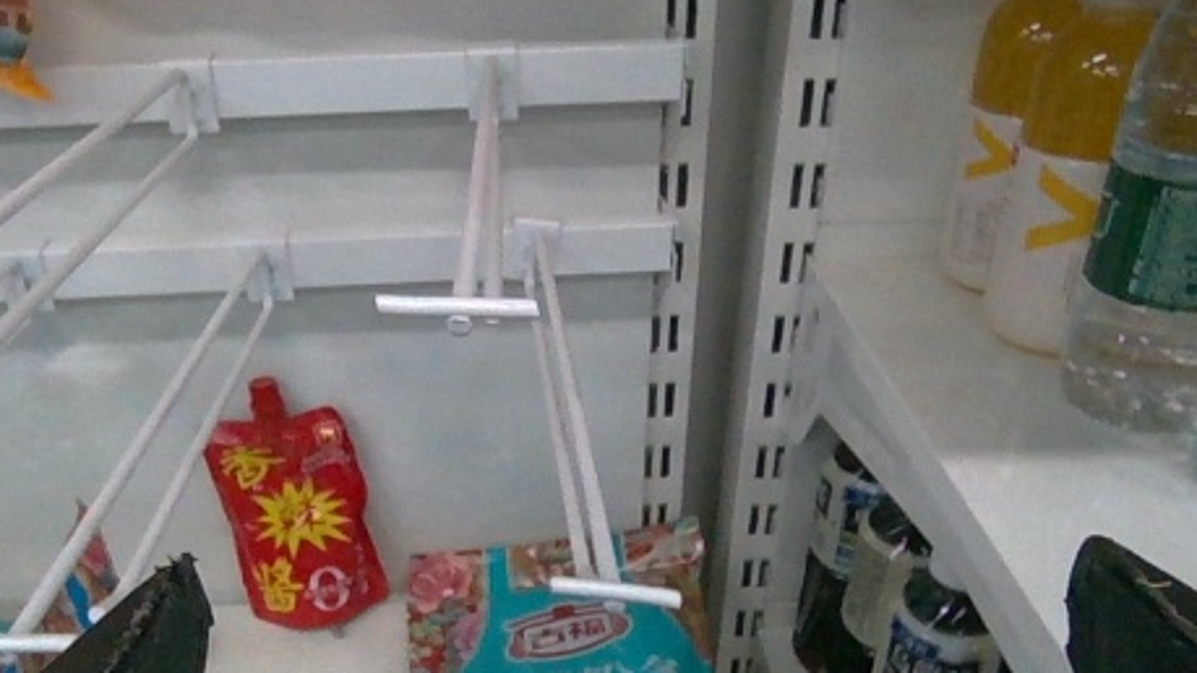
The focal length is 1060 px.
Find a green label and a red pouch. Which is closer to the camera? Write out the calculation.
Green label: at (1172, 243), depth ~ 41.5 cm
Red pouch: at (285, 470), depth ~ 65.7 cm
Compare the depths: 41.5 < 65.7
Closer: green label
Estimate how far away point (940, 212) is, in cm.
62.3
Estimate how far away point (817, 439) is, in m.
0.691
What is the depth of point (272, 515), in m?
0.668
